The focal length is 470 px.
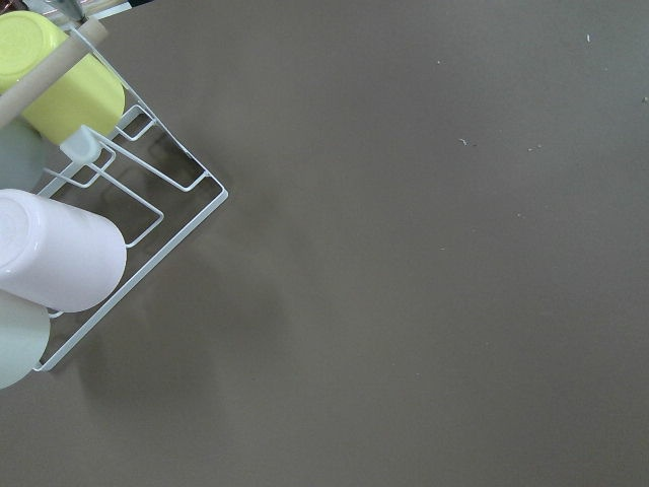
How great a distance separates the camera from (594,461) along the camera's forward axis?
370 millimetres

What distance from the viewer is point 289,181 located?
446mm

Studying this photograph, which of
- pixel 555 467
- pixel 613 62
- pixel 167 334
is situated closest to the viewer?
pixel 555 467

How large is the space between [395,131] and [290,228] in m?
0.137

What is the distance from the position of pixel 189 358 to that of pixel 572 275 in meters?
0.339

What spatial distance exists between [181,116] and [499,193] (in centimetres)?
31.5

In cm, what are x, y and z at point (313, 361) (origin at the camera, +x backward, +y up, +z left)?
(-40.4, -9.9, 1.0)

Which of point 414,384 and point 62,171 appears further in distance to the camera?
point 62,171

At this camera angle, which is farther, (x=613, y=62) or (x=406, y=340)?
(x=613, y=62)

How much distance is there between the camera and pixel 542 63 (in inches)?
17.92

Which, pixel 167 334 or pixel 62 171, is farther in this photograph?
pixel 62 171

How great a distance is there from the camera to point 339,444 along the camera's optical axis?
0.387 metres

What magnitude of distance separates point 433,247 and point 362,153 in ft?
0.363

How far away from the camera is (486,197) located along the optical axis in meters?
0.428

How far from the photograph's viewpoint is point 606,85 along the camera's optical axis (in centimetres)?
44.4

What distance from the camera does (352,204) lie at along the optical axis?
0.435 m

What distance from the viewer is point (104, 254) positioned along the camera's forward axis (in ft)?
1.069

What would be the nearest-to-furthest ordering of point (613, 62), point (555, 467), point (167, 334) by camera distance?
point (555, 467) < point (167, 334) < point (613, 62)

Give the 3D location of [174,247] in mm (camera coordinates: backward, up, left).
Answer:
(-438, -1, 139)

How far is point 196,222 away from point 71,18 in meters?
0.330

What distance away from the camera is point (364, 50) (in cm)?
47.3

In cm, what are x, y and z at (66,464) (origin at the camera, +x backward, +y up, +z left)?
(-39.9, -18.5, 22.0)

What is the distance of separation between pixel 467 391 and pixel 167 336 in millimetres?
262
